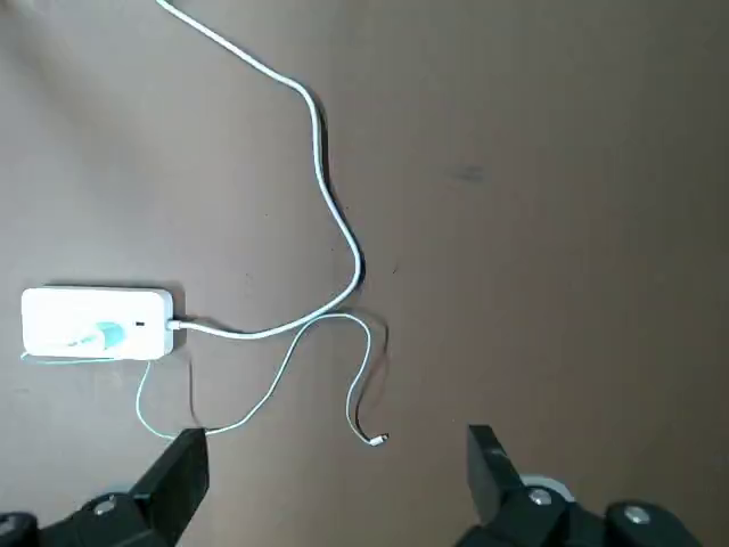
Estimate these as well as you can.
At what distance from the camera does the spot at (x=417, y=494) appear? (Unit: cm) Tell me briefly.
About 60.5 cm.

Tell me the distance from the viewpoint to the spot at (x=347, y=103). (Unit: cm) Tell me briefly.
I'd estimate 55.4 cm.

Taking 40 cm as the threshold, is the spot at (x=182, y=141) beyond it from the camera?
Yes.

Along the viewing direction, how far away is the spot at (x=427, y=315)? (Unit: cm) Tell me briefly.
58.0 cm, roughly.

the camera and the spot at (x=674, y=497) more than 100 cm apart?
No.

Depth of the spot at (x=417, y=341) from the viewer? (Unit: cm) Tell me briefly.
58.4 cm from the camera.

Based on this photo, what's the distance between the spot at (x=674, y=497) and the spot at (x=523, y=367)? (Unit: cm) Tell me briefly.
roughly 28.1 cm

